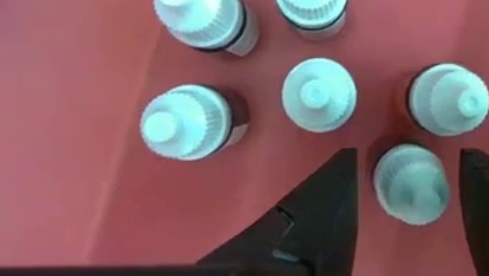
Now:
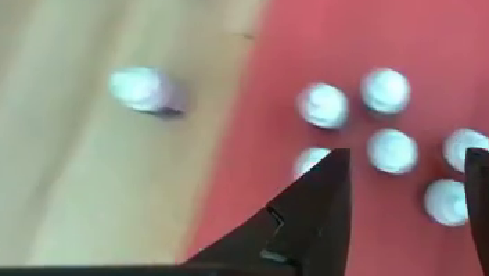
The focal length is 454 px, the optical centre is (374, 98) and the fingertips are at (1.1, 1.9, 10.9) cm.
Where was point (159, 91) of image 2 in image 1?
out of view
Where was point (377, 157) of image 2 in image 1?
[296, 102]
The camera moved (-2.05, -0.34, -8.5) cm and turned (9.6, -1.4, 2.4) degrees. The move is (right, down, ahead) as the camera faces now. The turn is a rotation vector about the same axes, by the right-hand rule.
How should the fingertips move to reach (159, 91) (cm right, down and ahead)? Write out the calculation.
Same point in image 1: out of view, so can't triangulate
Depth ≈ 18.6 cm
Right of the camera = (x − centre x) × depth ÷ focal length = (159 − 374) × 18.6 ÷ 454 = -8.8 cm
Down from the camera = (y − centre y) × depth ÷ focal length = (91 − 98) × 18.6 ÷ 454 = -0.3 cm
From the fingertips = (right, down, depth) − fingertips = (-8.8, -0.3, 18.6) − (1.1, 1.9, 10.9) = (-9.9, -2.2, 7.7) cm
Between the fingers? no
